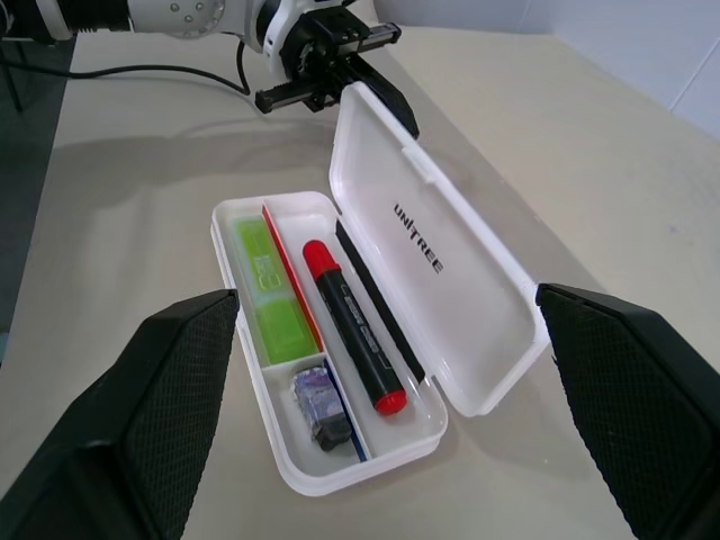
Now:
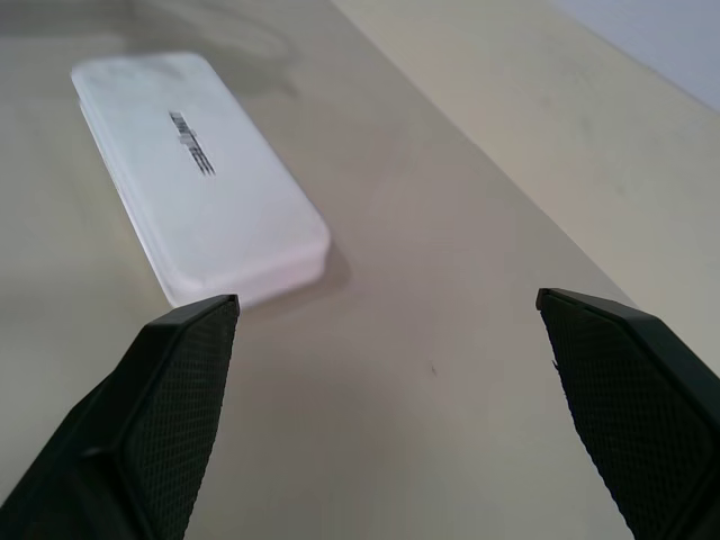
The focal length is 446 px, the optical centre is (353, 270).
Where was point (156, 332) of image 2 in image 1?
on the gripper
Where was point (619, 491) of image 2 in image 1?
on the gripper
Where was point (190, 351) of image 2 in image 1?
on the gripper
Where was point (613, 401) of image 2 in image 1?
on the gripper
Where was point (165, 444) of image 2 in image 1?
on the gripper
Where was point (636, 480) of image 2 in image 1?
on the gripper
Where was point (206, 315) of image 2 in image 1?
on the gripper
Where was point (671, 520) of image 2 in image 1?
on the gripper
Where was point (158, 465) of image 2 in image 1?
on the gripper
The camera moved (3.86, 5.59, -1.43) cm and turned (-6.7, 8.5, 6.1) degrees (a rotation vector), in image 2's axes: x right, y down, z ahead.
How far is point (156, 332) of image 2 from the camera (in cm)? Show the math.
Match in image 1: it moves with the camera, so can't triangulate
Estimated depth: about 7.2 cm
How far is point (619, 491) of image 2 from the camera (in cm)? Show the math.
Match in image 1: it moves with the camera, so can't triangulate
Estimated depth: about 7.3 cm
